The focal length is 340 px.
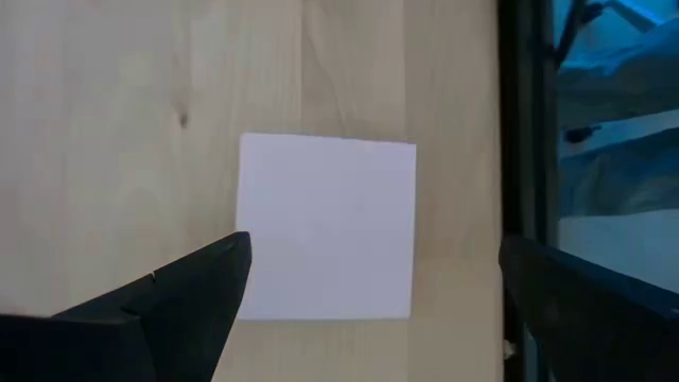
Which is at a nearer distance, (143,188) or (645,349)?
(645,349)

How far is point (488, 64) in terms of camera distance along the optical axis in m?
0.161

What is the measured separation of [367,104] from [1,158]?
0.146m

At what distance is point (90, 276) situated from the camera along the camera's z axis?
134 millimetres

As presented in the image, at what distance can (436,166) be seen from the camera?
15.6cm

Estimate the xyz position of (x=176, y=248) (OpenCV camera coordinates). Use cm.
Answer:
(-6.8, 2.2, 14.0)

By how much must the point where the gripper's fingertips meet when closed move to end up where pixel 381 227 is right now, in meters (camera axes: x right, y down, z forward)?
(0.005, -0.006, 0.022)

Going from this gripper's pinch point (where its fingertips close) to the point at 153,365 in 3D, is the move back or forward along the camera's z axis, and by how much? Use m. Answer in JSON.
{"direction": "back", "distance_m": 0.046}

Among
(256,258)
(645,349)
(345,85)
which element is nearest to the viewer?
(645,349)

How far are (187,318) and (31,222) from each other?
0.106 metres

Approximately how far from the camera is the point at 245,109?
145mm

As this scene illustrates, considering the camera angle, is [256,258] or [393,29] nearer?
[256,258]

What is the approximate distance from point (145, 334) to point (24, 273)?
0.113m

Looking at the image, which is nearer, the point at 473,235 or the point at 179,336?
the point at 179,336

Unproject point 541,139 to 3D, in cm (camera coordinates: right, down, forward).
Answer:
(8.6, -2.4, 14.7)

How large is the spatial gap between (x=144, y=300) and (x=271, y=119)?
9.8 centimetres

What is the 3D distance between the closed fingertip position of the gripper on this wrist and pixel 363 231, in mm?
21

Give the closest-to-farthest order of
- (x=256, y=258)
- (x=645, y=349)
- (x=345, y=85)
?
(x=645, y=349) < (x=256, y=258) < (x=345, y=85)

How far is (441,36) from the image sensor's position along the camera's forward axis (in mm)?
156

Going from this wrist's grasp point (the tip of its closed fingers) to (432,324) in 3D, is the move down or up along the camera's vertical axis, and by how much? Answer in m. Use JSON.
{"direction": "down", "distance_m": 0.040}

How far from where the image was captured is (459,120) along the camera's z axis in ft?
0.515

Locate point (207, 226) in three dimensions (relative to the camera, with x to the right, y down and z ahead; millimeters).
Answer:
(-56, 13, 142)

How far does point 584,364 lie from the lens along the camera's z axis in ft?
0.242

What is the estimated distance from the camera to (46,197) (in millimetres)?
133

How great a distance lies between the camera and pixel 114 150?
13.7 cm

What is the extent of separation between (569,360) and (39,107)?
0.637 ft

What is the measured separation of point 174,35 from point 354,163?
9.3 centimetres
